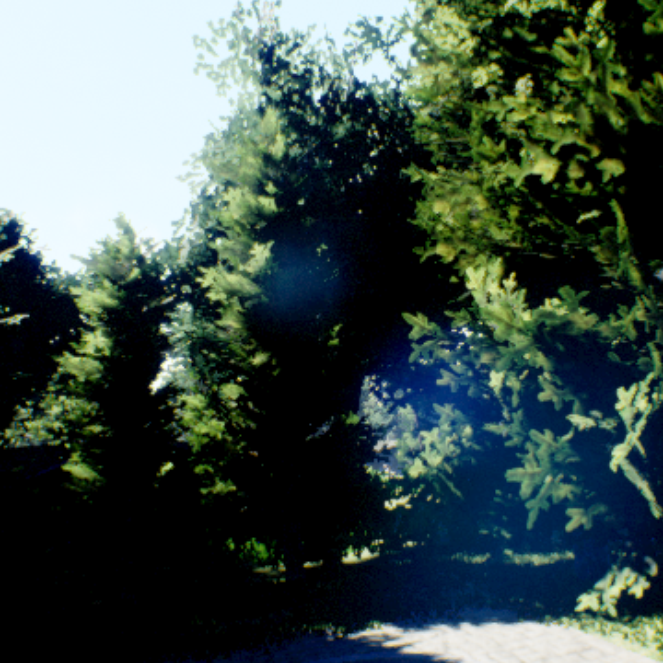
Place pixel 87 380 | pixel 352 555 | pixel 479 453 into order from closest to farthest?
pixel 479 453, pixel 87 380, pixel 352 555

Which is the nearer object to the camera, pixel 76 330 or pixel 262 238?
pixel 262 238

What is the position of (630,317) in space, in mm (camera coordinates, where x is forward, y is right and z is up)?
(12291, 6400, 300)

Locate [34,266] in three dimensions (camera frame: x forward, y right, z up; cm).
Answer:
(3882, -1905, 423)

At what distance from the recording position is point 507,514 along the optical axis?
1446cm

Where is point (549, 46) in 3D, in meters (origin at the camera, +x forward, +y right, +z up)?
(15.61, 5.90, 7.66)

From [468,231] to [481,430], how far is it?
210 inches

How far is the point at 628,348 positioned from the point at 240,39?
2456cm

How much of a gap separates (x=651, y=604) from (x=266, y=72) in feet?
88.7

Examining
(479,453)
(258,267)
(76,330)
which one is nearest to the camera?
(479,453)

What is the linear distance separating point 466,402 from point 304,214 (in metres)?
9.65

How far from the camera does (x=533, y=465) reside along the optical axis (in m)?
11.5

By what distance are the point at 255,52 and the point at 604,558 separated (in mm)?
26562

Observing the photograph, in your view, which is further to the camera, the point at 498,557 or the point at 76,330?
the point at 76,330

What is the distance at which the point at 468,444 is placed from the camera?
1559cm

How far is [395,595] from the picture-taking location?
52.5ft

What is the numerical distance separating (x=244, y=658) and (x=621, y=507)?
830 cm

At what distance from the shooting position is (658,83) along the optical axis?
10.9 metres

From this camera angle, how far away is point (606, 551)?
51.9 feet

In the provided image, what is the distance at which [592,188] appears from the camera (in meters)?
13.3

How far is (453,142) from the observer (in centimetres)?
1956

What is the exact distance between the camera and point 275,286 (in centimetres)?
2019

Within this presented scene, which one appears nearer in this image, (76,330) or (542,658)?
(542,658)
